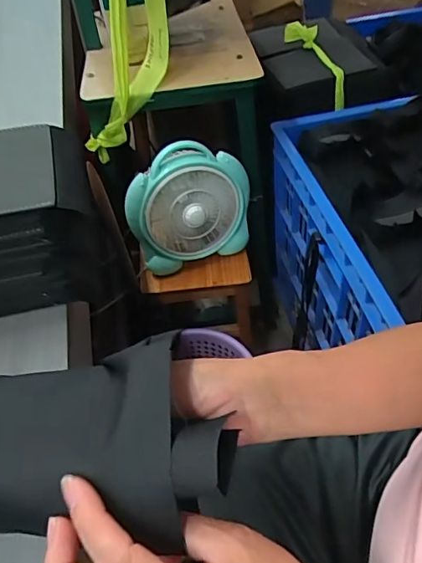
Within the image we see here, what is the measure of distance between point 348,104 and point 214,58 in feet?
1.065

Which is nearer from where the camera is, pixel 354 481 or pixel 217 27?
pixel 354 481

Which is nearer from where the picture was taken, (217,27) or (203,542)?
(203,542)

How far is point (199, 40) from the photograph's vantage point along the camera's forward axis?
1022mm

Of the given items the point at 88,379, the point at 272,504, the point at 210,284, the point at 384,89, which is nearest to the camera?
the point at 88,379

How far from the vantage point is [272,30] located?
1205 millimetres

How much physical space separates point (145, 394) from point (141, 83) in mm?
720

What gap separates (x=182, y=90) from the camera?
87.4cm

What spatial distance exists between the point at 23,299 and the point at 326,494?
0.355m

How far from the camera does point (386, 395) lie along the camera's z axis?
1.211 feet

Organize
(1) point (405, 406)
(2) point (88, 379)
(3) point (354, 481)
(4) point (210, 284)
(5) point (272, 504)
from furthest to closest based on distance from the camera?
1. (4) point (210, 284)
2. (5) point (272, 504)
3. (3) point (354, 481)
4. (1) point (405, 406)
5. (2) point (88, 379)

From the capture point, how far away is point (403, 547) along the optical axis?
1.232 feet

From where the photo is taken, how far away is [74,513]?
0.235 meters

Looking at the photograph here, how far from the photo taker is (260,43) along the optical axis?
1.146 m

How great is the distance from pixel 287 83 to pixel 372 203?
0.354 meters

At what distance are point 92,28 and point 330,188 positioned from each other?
65.2 cm

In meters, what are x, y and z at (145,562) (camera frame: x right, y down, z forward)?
(-0.029, 0.124, 0.222)

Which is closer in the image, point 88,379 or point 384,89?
point 88,379

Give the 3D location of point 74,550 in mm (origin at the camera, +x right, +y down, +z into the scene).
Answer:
(-64, 126, 235)

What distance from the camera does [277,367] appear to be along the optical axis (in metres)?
0.329

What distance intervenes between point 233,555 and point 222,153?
0.742 m

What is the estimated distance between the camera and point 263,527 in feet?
1.654

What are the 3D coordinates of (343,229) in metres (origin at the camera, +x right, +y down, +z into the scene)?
(0.223, -0.088, 0.832)
